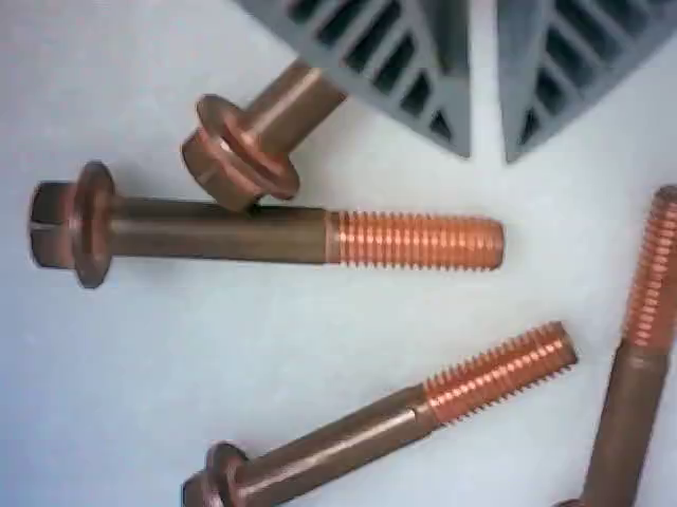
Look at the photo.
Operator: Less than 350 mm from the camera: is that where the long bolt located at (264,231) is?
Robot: yes
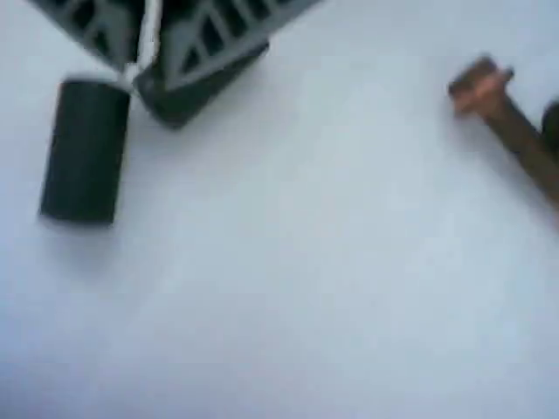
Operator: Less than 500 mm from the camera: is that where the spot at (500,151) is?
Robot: yes
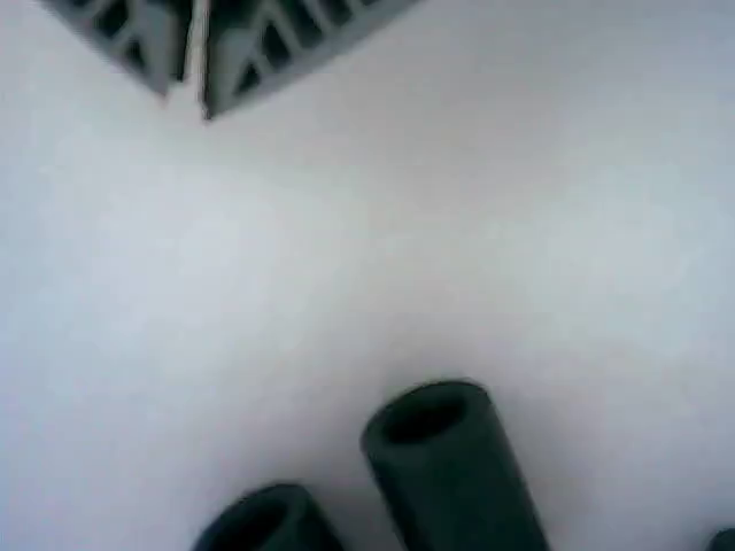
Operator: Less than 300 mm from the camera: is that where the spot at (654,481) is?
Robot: yes
